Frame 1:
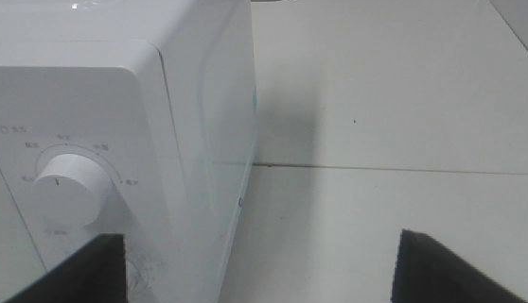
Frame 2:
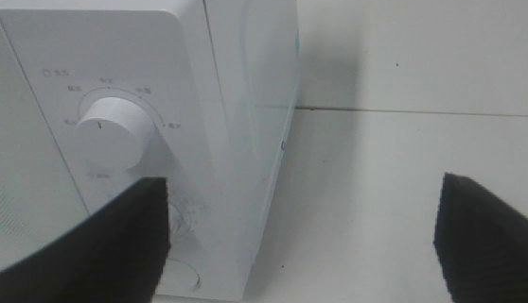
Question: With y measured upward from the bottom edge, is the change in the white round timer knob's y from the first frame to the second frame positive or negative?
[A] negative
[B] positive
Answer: B

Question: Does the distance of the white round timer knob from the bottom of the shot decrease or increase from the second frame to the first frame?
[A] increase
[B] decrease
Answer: B

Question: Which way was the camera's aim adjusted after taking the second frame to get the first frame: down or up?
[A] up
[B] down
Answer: A

